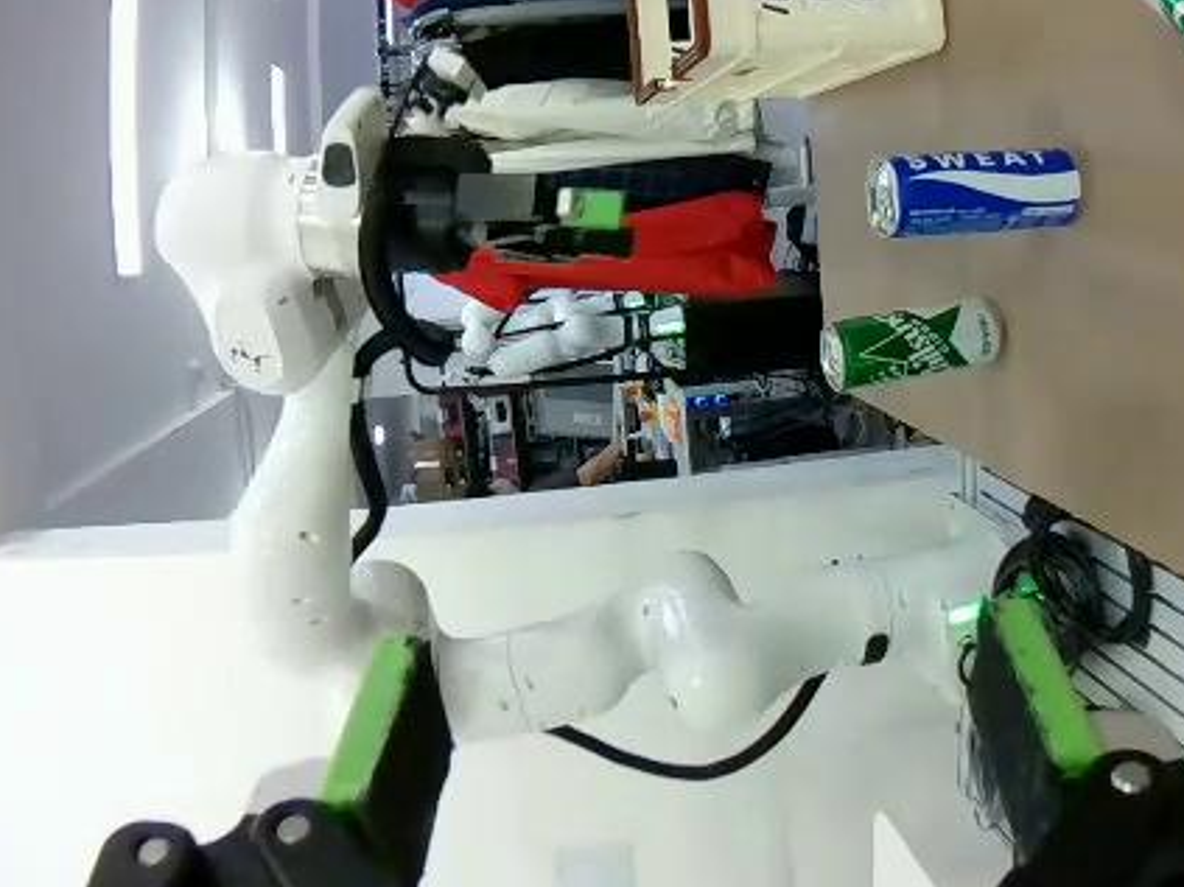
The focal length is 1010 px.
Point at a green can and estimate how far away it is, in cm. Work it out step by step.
Pixel: (888, 348)
Edges: (820, 358), (1000, 328)
Span in the image = sqrt((1000 - 820)^2 + (358 - 328)^2) = 182 px
Actual span: about 14.0 cm
Distance = focal length * actual span / span in the image = 1010 * 14.0 / 182 = 77.7 cm
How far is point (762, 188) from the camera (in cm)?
214.9
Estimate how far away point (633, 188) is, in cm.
204.4
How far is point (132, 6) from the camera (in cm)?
303.8
